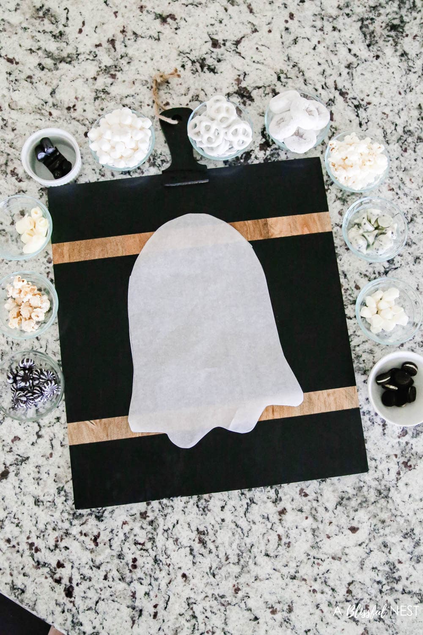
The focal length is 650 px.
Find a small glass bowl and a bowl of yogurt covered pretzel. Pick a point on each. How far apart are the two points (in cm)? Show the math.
Small glass bowl: pixel (361, 138), depth ≈ 95.3 cm
Bowl of yogurt covered pretzel: pixel (219, 129), depth ≈ 90.2 cm
Offset in the image plane ≈ 20.6 cm
Depth offset = 95.3 - 90.2 = 5.1 cm
Total distance = √(offset in the image plane² + depth offset²) = √(20.6² + 5.1²) = 21.2 cm
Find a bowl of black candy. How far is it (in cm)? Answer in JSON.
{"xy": [51, 157], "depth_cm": 92.1}
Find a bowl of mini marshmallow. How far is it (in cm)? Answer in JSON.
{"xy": [122, 139], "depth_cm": 89.9}
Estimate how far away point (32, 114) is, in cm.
95.1
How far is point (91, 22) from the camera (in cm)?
96.0
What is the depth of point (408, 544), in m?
0.91
